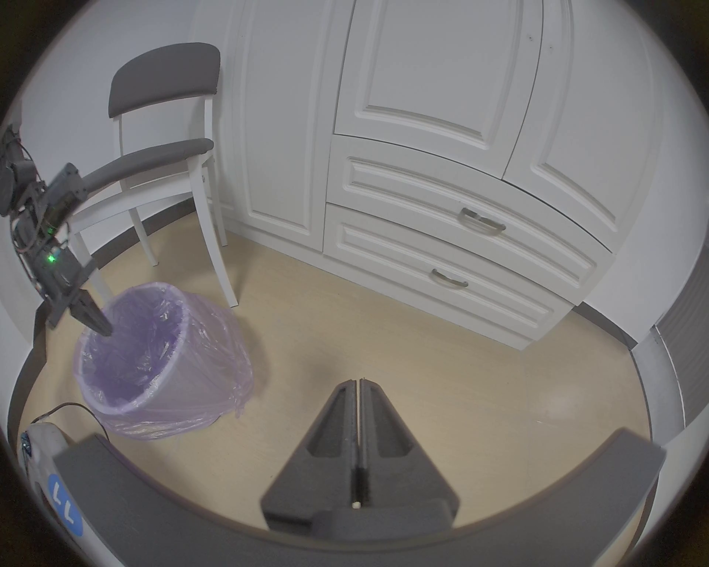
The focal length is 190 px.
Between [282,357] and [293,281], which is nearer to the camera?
[282,357]

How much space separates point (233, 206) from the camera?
0.69 metres

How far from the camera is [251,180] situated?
576mm

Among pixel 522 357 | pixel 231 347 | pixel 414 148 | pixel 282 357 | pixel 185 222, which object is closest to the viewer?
pixel 231 347

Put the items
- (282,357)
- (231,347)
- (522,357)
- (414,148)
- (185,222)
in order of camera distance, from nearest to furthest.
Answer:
(231,347), (414,148), (282,357), (522,357), (185,222)

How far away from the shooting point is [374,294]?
653 millimetres

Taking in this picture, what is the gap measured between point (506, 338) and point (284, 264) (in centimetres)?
84.4

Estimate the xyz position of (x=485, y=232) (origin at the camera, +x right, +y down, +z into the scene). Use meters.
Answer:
(0.306, -0.119, 0.389)

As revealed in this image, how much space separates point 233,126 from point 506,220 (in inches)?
33.64

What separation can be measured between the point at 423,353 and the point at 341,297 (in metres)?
0.30

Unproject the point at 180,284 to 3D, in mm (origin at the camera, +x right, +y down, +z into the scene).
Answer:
(-622, 4, 536)

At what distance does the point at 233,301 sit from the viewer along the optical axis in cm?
51.1

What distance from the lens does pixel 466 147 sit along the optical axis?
0.31m

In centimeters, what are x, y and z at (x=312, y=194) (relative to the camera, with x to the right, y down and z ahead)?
(-12.2, -26.0, 52.4)

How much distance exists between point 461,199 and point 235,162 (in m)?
0.74

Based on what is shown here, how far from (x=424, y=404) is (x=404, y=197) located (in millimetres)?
499

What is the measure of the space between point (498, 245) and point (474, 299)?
0.596ft

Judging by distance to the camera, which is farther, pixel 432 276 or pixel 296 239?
pixel 296 239

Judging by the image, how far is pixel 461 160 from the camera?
1.078 ft

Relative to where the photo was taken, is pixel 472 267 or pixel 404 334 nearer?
pixel 472 267

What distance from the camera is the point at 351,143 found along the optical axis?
39.5 cm

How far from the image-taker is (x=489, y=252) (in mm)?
408

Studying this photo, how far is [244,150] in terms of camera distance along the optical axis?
51.0cm
